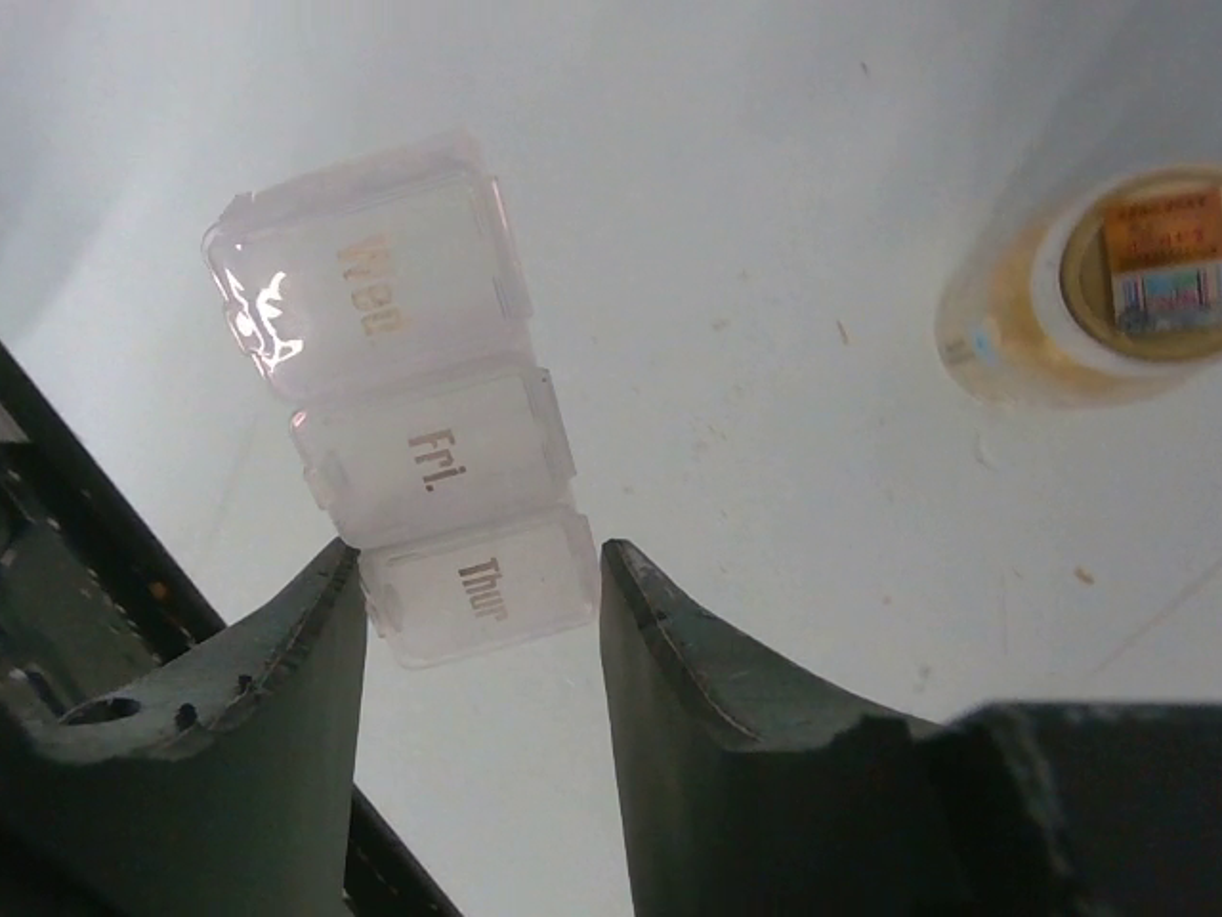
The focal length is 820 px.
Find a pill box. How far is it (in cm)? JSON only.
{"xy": [409, 325], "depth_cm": 12.0}
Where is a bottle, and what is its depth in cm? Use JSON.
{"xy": [1127, 287], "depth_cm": 15.4}
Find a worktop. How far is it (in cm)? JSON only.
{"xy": [820, 115], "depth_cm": 25.7}
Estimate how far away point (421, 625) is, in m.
0.143
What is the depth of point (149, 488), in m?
0.348
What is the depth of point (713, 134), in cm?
26.8
